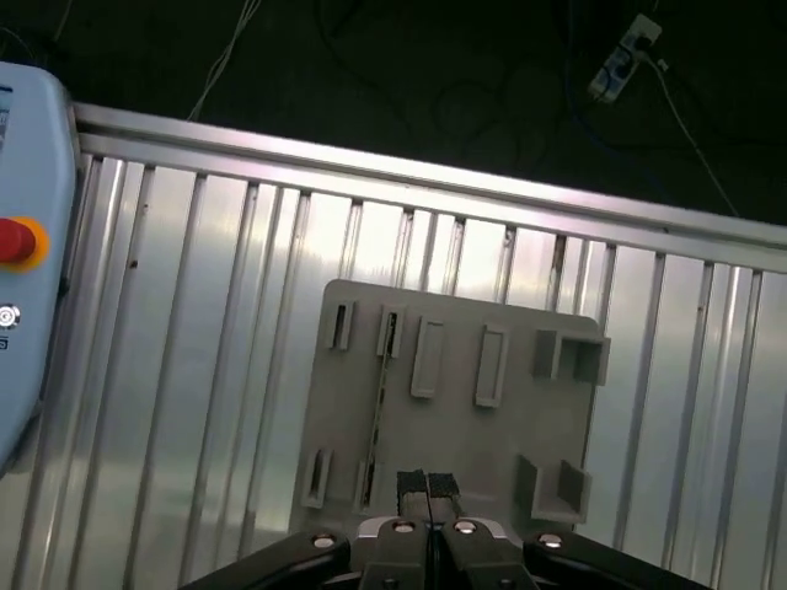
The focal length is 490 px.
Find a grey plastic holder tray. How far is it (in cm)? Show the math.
Location: (490, 384)
Edges: (309, 403), (585, 441)
Span in pixels = √((585 − 309)² + (441 − 403)²) = 279 px
True span ≈ 20.7 cm
Depth = focal length × true span ÷ span in pixels = 490 × 20.7 ÷ 279 = 36.4 cm
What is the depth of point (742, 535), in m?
0.37
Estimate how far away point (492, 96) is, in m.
1.21
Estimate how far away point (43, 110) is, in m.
0.33
